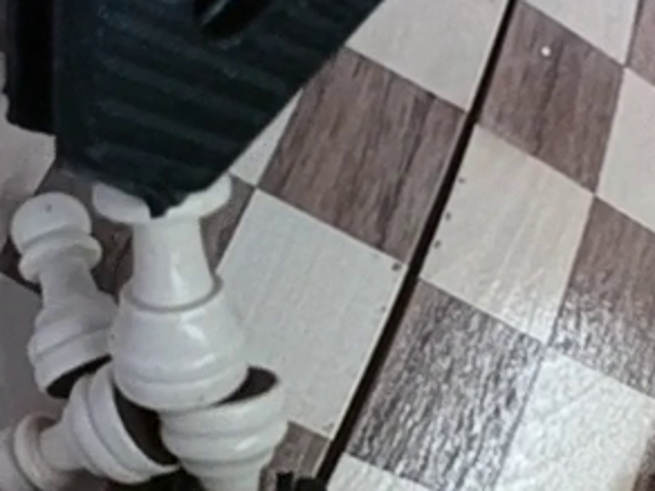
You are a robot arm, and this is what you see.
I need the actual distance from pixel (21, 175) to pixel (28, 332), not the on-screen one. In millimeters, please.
About 24 millimeters, straight-line.
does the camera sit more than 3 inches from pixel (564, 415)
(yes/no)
Yes.
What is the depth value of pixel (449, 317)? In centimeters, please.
It's roughly 12.7 centimeters from the lens.
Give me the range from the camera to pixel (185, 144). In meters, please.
0.065 meters.
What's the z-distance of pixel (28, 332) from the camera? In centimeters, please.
Roughly 10.6 centimeters.
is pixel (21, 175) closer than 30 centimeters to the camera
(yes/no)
Yes.
